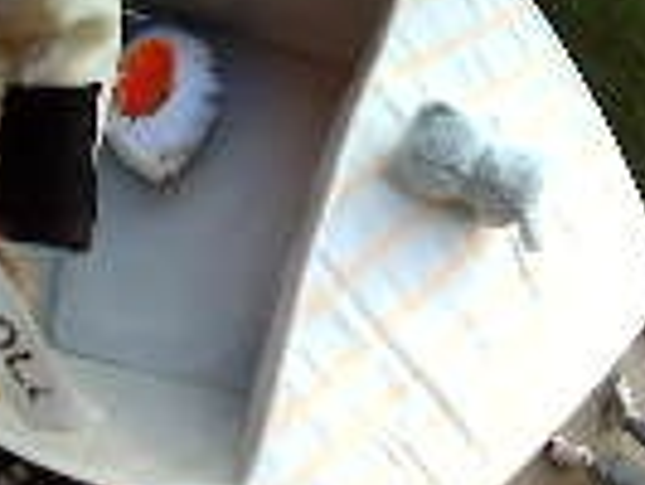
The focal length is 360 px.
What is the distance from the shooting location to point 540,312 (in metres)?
0.375

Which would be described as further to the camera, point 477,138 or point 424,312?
point 424,312

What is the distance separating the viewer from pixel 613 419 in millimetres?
1171

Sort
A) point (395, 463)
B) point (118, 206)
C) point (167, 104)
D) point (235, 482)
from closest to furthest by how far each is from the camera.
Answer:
point (235, 482) → point (167, 104) → point (118, 206) → point (395, 463)

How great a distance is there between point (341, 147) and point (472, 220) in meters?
0.225

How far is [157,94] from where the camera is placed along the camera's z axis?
0.267m

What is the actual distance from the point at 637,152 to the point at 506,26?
1377mm

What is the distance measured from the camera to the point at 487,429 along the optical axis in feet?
1.214

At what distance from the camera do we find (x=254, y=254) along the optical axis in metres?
0.331

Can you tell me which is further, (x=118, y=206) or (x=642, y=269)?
(x=642, y=269)

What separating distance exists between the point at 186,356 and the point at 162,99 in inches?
8.44

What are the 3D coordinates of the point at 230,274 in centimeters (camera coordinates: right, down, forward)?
(-8.2, 2.6, 33.0)

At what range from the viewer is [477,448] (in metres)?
0.369

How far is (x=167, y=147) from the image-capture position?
0.920ft

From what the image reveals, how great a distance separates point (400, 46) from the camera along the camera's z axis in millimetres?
351

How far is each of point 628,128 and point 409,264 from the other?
151.8 cm

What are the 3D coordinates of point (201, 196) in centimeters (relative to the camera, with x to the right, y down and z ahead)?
(-10.7, -4.1, 32.7)

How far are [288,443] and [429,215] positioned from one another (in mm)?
276

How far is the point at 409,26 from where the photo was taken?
35.2 centimetres

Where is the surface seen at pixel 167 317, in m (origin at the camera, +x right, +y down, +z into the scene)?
(-0.142, 0.063, 0.325)

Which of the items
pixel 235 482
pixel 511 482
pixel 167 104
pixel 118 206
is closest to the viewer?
pixel 235 482

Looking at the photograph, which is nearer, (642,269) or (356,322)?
(356,322)

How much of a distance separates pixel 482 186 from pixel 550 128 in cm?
17.2
